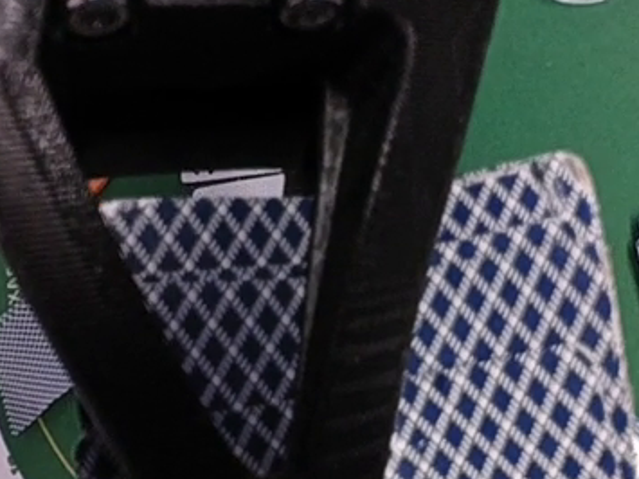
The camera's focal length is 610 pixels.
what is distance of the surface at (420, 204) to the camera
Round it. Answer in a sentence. I'd estimate 6 cm.
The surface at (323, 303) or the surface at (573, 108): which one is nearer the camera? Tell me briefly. Closer: the surface at (323, 303)
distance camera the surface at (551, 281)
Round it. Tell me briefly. Depth: 7 cm.
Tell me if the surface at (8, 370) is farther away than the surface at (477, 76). yes
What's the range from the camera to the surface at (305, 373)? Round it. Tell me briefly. Estimated at 6 cm.
